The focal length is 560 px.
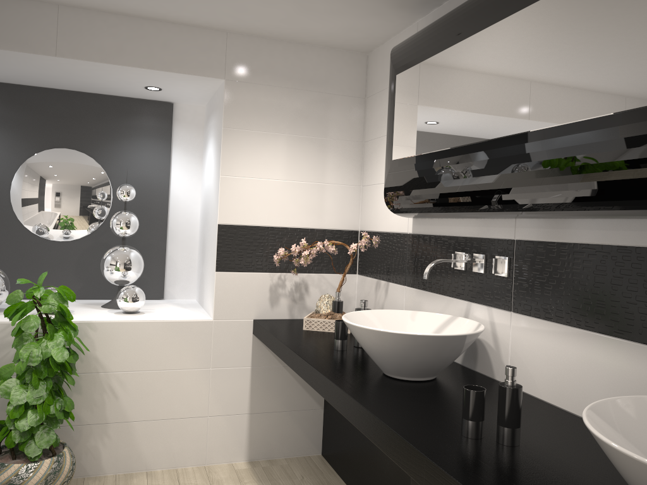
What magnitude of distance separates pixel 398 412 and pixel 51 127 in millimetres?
3060

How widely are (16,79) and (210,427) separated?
2.46 metres

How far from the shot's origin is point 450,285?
254cm

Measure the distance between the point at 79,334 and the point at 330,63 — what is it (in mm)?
2139

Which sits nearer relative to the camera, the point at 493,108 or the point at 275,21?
the point at 493,108

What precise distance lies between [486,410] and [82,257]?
2.92m

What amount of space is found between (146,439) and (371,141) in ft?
7.09

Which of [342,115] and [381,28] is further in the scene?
[342,115]

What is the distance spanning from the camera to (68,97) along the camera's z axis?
3726mm

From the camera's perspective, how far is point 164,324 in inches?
124

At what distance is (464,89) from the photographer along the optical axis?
205cm

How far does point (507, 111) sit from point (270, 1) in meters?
1.50

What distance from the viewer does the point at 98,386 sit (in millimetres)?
3045

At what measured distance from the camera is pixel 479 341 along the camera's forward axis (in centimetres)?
232

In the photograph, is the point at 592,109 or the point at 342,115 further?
the point at 342,115

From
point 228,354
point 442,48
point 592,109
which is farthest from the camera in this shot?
point 228,354

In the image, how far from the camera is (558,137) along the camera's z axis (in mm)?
1598

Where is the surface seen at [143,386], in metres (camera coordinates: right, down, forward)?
(-1.00, 0.91, 3.12)

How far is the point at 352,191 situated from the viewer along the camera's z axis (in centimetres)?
353

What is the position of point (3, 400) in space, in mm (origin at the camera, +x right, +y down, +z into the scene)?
(-1653, 909, 2892)

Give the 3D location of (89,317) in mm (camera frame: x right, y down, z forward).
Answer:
(-1310, 522, 3133)

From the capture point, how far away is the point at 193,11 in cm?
298

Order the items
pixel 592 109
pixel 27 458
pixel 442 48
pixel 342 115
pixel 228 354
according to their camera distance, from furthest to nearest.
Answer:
pixel 342 115 → pixel 228 354 → pixel 27 458 → pixel 442 48 → pixel 592 109
